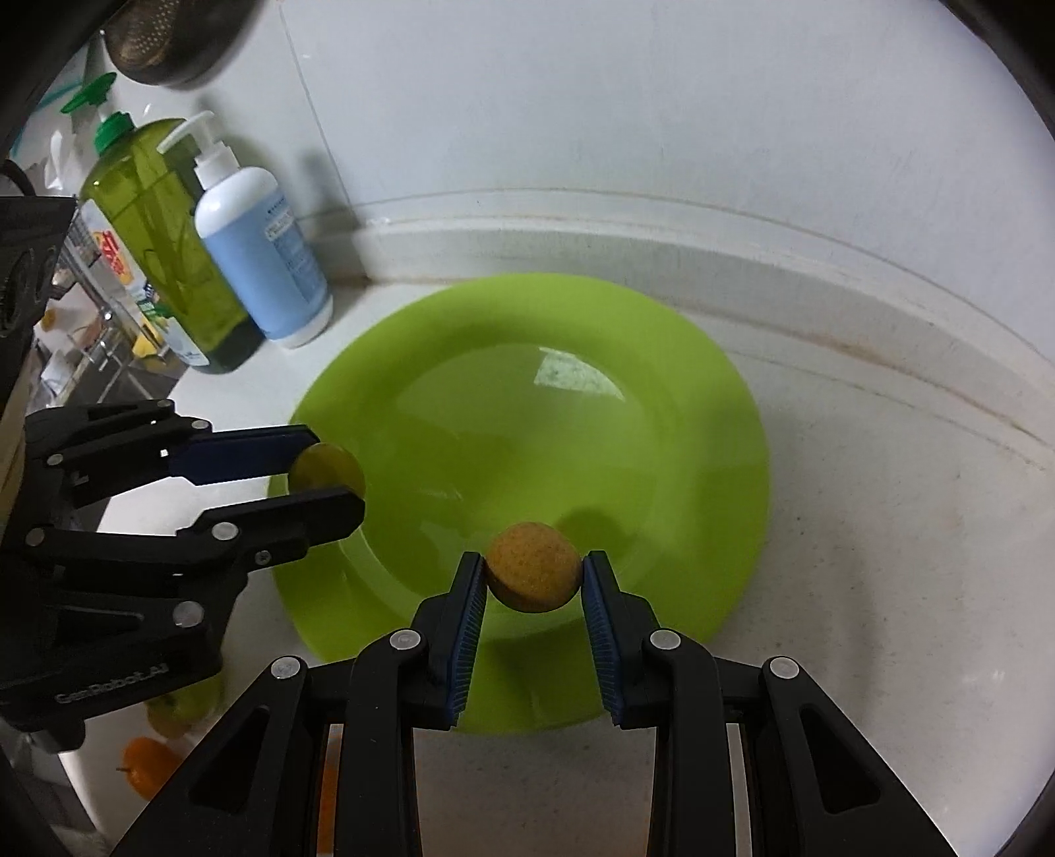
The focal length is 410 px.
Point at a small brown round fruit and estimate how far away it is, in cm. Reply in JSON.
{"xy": [536, 569], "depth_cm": 10.9}
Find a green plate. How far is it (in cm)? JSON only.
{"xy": [569, 403], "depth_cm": 18.4}
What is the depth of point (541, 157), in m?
0.178
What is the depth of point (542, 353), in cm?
20.2
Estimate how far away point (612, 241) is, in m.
0.199
